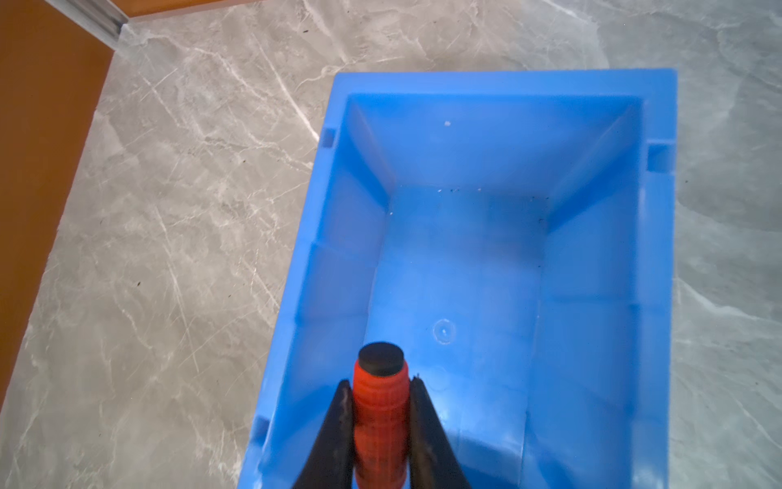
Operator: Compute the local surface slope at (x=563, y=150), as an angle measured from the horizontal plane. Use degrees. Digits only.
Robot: 89
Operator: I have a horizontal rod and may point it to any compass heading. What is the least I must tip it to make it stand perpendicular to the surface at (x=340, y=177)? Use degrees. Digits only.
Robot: 3
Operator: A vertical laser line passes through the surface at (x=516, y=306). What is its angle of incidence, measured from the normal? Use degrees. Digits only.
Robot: 1
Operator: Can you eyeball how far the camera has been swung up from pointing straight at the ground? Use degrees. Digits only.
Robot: 17
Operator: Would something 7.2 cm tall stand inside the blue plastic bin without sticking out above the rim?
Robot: Yep
